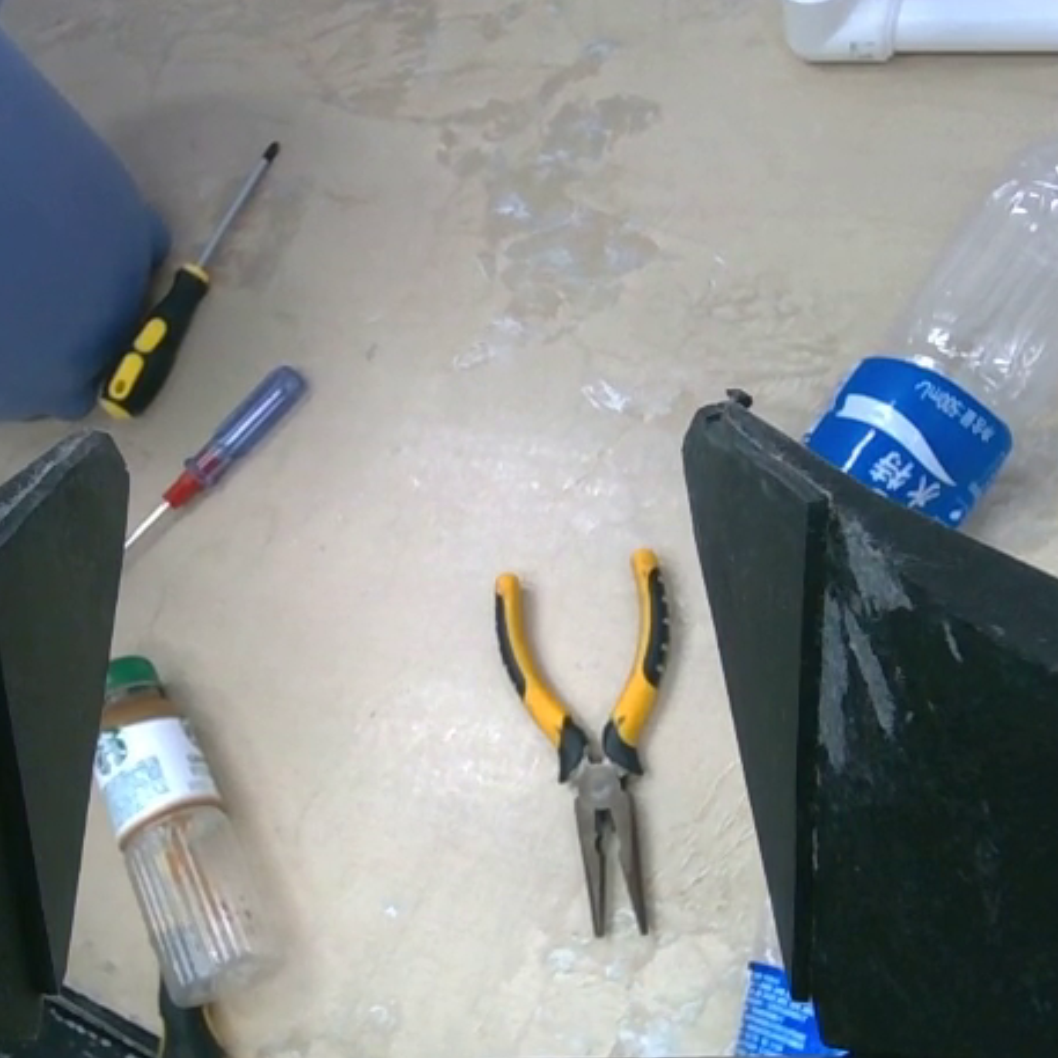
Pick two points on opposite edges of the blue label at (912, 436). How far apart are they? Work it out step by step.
Actual size ~ 5.8 cm
Endpoints: (842, 388), (987, 487)
Apparent size = sqrt((987 - 842)**2 + (487 - 388)**2) = 176 px
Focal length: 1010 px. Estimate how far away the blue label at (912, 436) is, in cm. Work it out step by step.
Depth = focal length * actual size / apparent size = 1010 * 5.8 / 176 = 33.3 cm
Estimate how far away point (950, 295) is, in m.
0.35
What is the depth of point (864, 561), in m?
0.09
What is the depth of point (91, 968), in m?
0.48
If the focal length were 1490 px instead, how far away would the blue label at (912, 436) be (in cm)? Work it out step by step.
Depth = focal length * actual size / apparent size = 1490 * 5.8 / 176 = 49.1 cm
